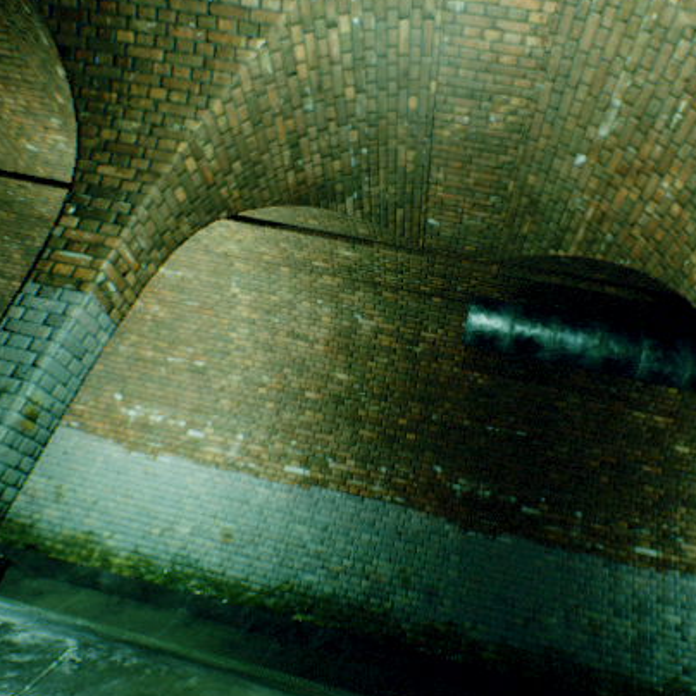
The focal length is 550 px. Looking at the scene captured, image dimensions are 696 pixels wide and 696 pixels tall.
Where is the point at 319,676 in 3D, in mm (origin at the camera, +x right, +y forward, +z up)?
(-272, 6622, -3679)

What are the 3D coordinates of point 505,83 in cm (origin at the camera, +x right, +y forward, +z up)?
(132, 430, 220)

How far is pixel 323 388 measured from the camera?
853 cm

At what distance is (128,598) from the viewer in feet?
24.9

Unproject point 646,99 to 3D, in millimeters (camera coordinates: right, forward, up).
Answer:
(2214, 3729, 1841)

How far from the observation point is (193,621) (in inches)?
289

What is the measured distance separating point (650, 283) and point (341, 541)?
5221 mm

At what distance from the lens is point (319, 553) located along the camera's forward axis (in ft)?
25.6

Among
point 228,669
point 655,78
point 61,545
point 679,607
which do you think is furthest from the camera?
point 61,545

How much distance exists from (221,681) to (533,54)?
447 centimetres

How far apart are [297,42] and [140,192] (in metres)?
1.61

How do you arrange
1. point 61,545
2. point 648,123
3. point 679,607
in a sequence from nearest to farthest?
point 648,123 → point 679,607 → point 61,545

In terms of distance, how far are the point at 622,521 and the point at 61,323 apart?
24.0 feet

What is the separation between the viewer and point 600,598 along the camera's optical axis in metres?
7.24

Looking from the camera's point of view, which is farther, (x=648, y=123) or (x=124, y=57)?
(x=124, y=57)

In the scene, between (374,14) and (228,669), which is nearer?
(228,669)

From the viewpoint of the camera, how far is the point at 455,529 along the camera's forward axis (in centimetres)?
776

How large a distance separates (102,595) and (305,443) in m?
3.09

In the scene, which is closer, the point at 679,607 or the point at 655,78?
the point at 655,78

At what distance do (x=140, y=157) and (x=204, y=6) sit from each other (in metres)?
1.19

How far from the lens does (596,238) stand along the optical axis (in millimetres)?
5046

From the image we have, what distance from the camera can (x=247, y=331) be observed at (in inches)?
340

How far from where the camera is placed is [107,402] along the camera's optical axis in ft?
29.5
